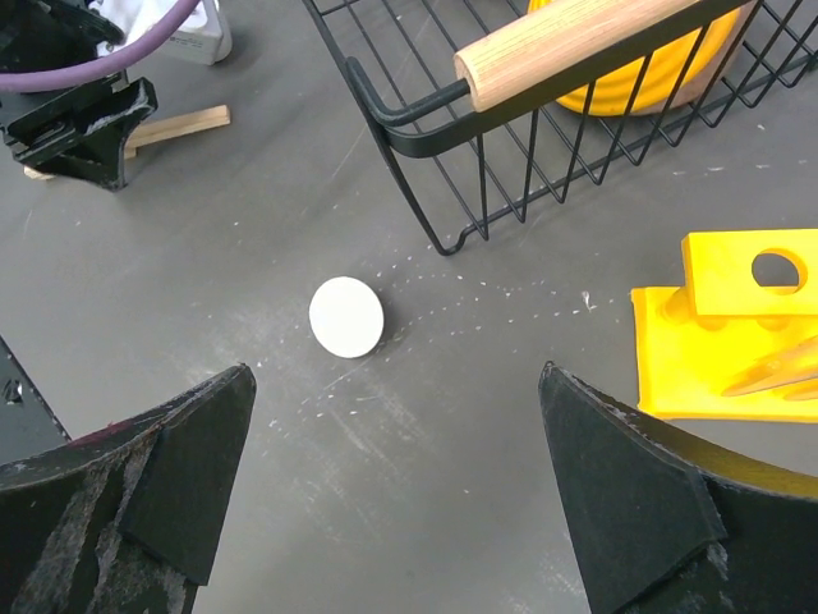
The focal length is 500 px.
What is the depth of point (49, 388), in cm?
36.9
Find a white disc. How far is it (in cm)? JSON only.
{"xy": [345, 307], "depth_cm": 32.4}
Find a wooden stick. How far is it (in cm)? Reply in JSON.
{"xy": [546, 41], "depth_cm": 14.0}
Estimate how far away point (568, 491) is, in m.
0.125
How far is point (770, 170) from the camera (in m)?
0.316
